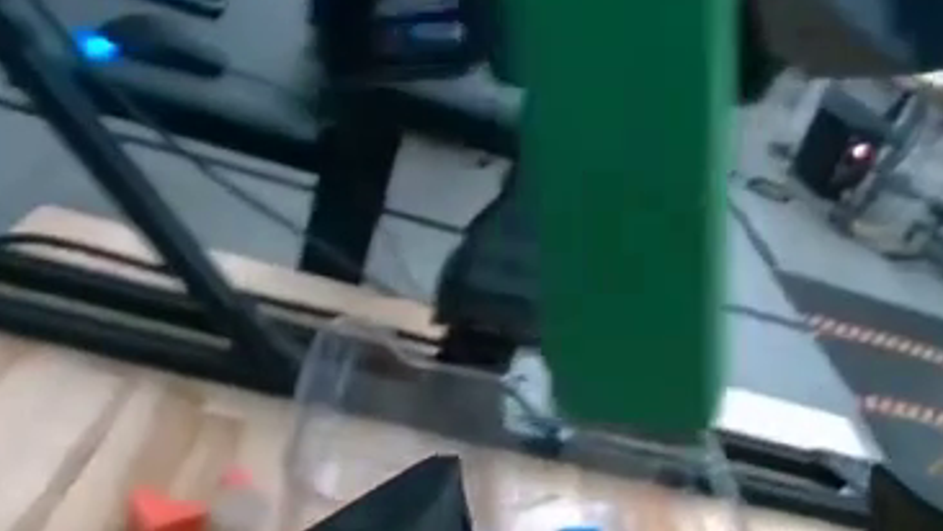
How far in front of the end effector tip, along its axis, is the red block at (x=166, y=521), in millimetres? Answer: ~278 mm.
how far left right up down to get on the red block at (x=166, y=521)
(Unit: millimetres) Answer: Left 238 mm; down 181 mm.
